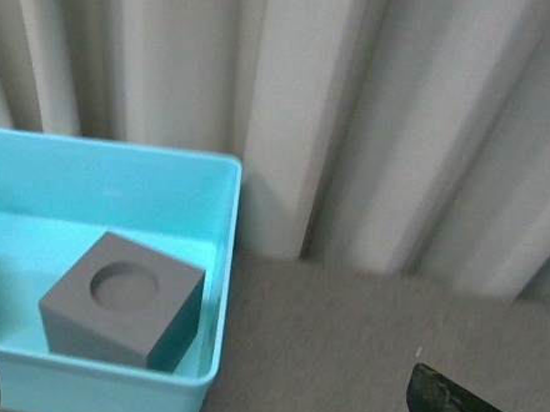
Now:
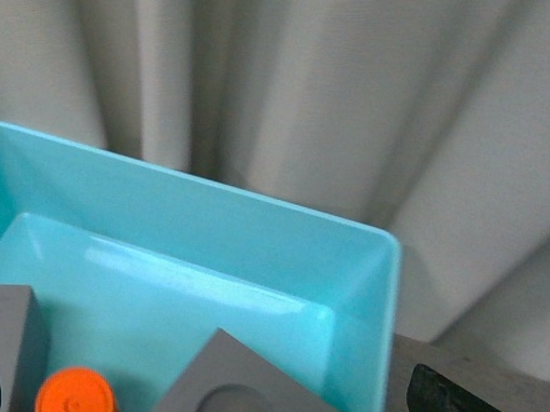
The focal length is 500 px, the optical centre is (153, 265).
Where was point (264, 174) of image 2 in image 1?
[133, 129]
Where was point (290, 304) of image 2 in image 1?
[177, 244]
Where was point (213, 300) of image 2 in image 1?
hidden
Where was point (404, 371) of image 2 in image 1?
[271, 277]
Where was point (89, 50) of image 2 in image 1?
out of view
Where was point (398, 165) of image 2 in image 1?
[225, 108]
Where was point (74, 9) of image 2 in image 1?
out of view
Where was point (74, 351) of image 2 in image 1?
out of view
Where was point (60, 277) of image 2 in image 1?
out of view
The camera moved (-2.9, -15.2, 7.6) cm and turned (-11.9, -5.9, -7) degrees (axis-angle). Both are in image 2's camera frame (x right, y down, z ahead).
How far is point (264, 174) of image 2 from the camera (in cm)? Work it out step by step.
Match in image 1: (133, 129)
Lens distortion: small
Corrected for the turn = (133, 129) rotated by (11.9, 5.9, 7) degrees = (210, 10)
Shift in y = 10 - 174 = -164 px
Pixels from centre = 10 - 265 = -255 px
Depth = (focal length * move down - pixels from centre * move ahead) / shift = (500 * (-15.2) - (-255) * 7.6) / (-164) = (-7600 - (-1938)) / (-164) = -5662 / (-164) = 34.5 cm
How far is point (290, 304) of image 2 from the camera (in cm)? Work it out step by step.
Match in image 1: (177, 244)
Lens distortion: small
Corrected for the turn = (177, 244) rotated by (11.9, 5.9, 7) degrees = (240, 143)
Shift in y = 143 - 304 = -161 px
Pixels from centre = 143 - 265 = -122 px
Depth = (focal length * move down - pixels from centre * move ahead) / shift = (500 * (-15.2) - (-122) * 7.6) / (-161) = (-7600 - (-927.2)) / (-161) = -6672.8 / (-161) = 41.4 cm
